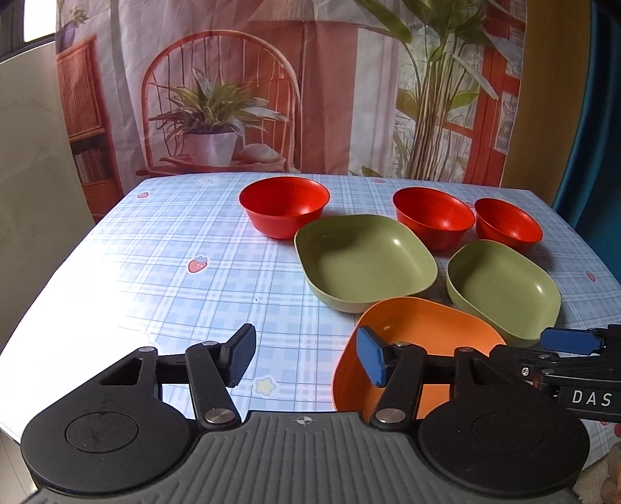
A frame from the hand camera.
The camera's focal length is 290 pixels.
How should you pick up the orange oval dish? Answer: Grip its rim gently and keep it level.
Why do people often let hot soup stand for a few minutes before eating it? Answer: They let it cool so that it doesn't burn their mouth.
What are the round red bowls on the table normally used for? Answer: They are normally used for holding or serving food.
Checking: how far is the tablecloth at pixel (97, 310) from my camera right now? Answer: 0.266 meters
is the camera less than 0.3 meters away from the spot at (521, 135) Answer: no
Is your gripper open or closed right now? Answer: Your gripper is open, with a wide gap between its two fingers.
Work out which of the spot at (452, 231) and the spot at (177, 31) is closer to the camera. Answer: the spot at (452, 231)
